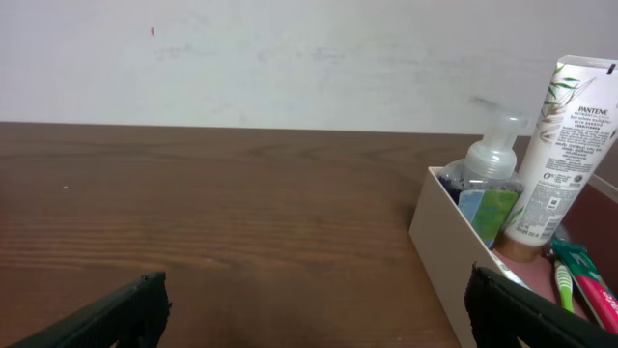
**Question:** In a straight line, how far is the tube located at (574, 136) from the fingertips? Give it in centimeters. Roughly is fine.
**Answer:** Distance is 30 cm.

**Question:** Can you see if the bottle located at (479, 179) is left of the fingertips?
**Answer:** No.

**Question:** What is the forward (approach-axis) distance from the jaw tips to the bottle located at (479, 179)? Give it in centimeters. Roughly is fine.
**Answer:** Something like 19 cm.

